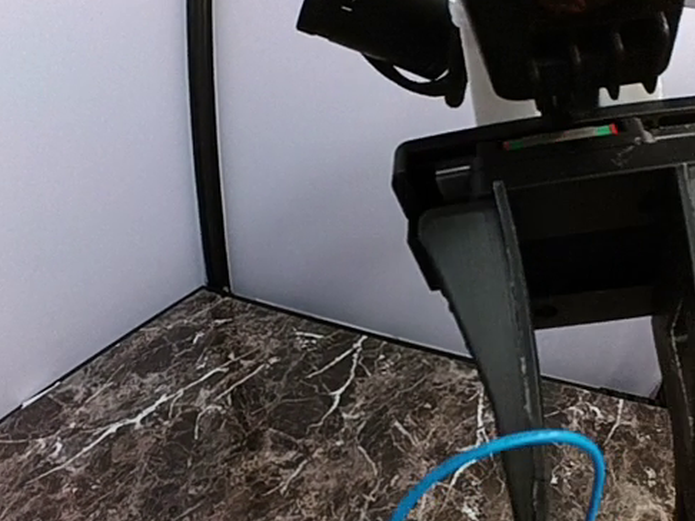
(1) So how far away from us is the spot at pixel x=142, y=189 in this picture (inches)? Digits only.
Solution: 26.6
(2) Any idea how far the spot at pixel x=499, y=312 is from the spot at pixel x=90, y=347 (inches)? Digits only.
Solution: 26.3
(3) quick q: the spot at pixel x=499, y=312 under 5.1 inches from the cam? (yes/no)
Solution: yes
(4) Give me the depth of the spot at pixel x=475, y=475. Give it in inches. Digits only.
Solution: 16.6
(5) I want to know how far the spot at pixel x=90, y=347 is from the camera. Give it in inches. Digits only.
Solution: 24.6
